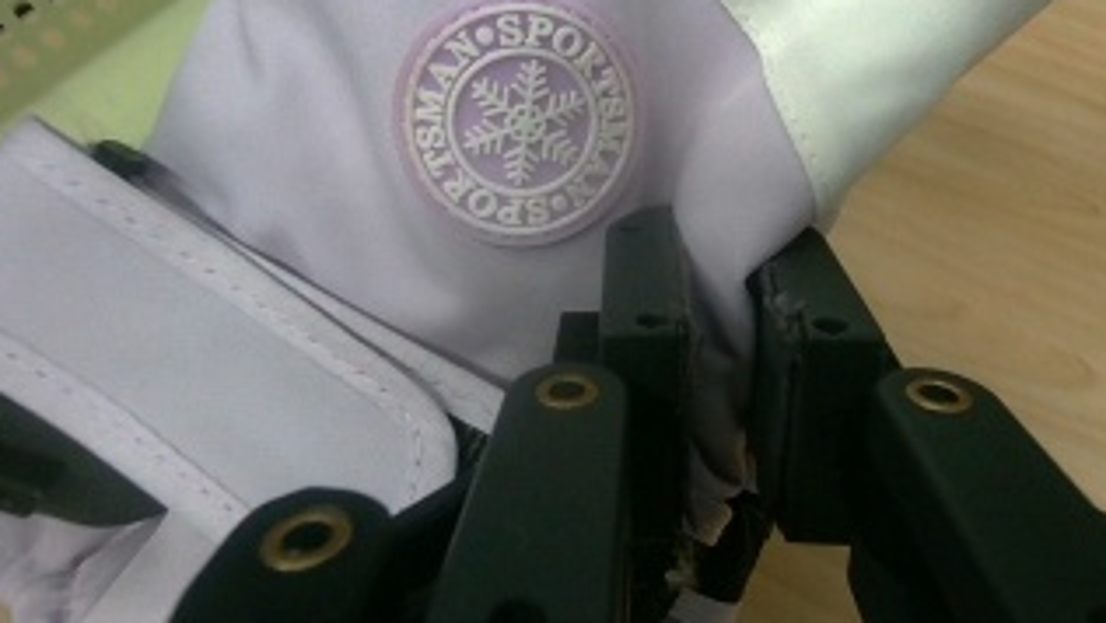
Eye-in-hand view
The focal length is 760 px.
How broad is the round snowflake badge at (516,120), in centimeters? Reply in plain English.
The span of the round snowflake badge at (516,120) from edge to edge is 2.8 centimeters.
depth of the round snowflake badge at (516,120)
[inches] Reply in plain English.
The round snowflake badge at (516,120) lies at roughly 3.6 inches from the camera.
